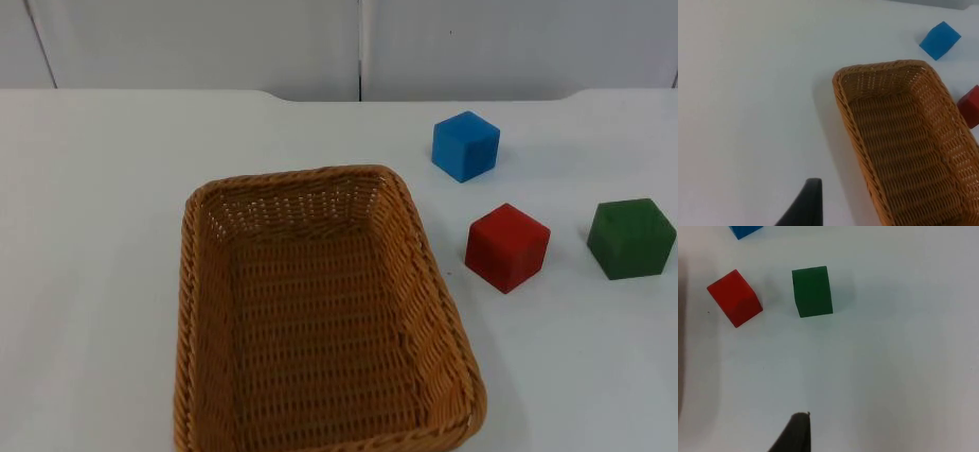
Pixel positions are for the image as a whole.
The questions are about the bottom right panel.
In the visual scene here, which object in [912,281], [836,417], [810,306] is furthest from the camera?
[912,281]

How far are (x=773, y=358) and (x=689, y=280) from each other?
7.75 inches

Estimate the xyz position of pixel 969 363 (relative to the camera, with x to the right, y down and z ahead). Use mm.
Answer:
(186, 33, 420)

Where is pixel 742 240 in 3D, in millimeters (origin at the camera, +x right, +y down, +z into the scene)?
(-143, -163, 528)

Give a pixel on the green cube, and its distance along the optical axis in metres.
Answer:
(811, 290), 0.419 metres

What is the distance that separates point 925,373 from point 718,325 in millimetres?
303

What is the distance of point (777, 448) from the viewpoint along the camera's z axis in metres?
0.090

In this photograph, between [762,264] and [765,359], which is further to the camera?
[762,264]

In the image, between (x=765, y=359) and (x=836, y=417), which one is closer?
(x=836, y=417)

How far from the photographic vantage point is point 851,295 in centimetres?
47.4

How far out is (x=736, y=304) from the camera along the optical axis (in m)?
0.423

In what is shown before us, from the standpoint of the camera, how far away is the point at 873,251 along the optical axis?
0.503 meters

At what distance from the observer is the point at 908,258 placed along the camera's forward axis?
1.621ft

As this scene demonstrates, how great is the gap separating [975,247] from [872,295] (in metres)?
0.177

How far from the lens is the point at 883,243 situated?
0.509m

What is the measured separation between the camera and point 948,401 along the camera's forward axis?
0.402m

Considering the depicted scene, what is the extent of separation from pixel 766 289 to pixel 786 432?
410mm

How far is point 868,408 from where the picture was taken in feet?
1.325
